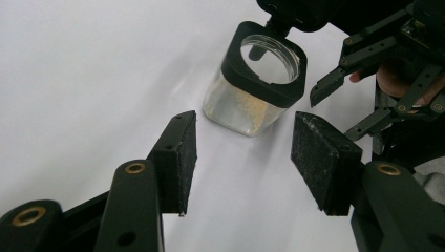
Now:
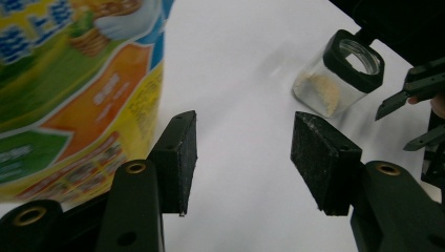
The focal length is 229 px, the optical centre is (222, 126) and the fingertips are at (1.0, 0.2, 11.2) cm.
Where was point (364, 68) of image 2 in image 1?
[284, 68]
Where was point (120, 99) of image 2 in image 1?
out of view
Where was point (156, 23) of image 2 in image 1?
out of view
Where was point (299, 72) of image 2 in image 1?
[209, 84]
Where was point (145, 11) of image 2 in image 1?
out of view
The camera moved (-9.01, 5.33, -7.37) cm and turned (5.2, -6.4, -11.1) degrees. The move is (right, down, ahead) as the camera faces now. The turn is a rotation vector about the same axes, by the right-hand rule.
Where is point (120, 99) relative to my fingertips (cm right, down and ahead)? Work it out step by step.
Same point in image 1: out of view, so can't triangulate
Estimated depth ≈ 12.1 cm
Right of the camera = (x − centre x) × depth / focal length = (120 − 222) × 12.1 / 229 = -5.4 cm
Down from the camera = (y − centre y) × depth / focal length = (99 − 126) × 12.1 / 229 = -1.4 cm
From the fingertips = (right, down, depth) − fingertips = (-5.4, -1.4, 12.1) − (1.0, 0.2, 11.2) = (-6.4, -1.6, 0.9) cm
Between the fingers? no
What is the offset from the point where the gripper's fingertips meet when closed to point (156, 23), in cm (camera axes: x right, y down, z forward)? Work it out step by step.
Same point in image 1: out of view, so can't triangulate
Estimated depth ≈ 11.7 cm
Right of the camera = (x − centre x) × depth / focal length = (156 − 222) × 11.7 / 229 = -3.4 cm
Down from the camera = (y − centre y) × depth / focal length = (23 − 126) × 11.7 / 229 = -5.3 cm
From the fingertips = (right, down, depth) − fingertips = (-3.4, -5.3, 11.7) − (1.0, 0.2, 11.2) = (-4.4, -5.5, 0.5) cm
Between the fingers? no
